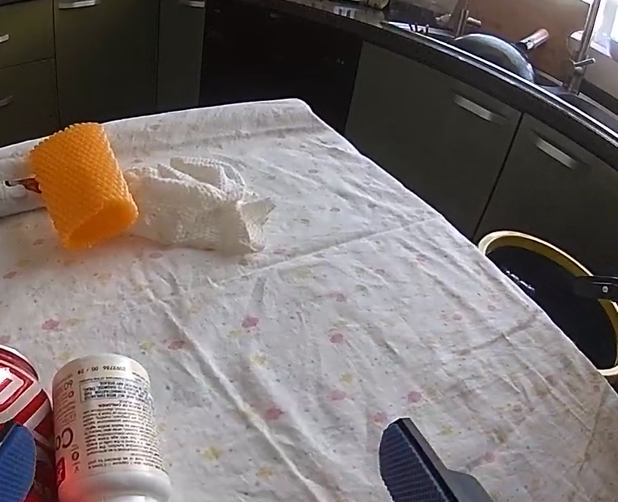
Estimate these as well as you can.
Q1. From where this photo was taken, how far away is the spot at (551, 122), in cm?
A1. It's about 75.9 centimeters away.

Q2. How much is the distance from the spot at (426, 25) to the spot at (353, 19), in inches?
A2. That's roughly 16.8 inches.

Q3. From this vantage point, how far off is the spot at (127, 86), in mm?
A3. I'd say 1522 millimeters.

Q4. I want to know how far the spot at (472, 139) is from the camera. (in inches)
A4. The spot at (472, 139) sits about 35.2 inches away.

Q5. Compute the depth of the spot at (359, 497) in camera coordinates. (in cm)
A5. Around 20.1 centimeters.

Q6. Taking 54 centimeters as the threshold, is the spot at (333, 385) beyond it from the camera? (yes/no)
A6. no

